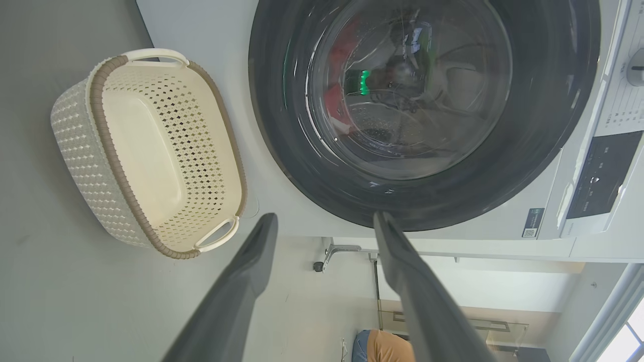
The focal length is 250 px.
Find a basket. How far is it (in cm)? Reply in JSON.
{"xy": [142, 123], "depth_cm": 43.2}
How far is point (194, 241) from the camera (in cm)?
41.4
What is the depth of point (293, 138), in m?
0.41
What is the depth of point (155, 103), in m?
0.42
